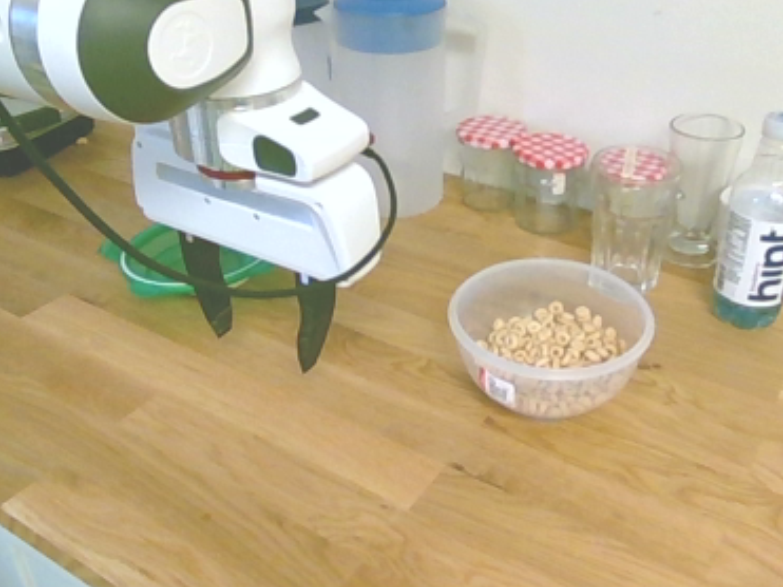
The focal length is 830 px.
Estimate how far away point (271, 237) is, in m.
0.565
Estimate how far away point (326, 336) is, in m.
0.625
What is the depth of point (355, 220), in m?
0.533
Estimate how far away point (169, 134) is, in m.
0.576
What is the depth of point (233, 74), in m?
0.459
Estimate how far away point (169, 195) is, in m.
0.602
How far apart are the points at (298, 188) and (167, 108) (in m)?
0.107
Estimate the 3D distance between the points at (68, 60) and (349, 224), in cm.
19.0
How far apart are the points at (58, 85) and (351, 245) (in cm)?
19.4
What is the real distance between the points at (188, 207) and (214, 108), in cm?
11.6
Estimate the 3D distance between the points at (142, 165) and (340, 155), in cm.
17.8
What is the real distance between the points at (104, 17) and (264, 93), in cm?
12.9
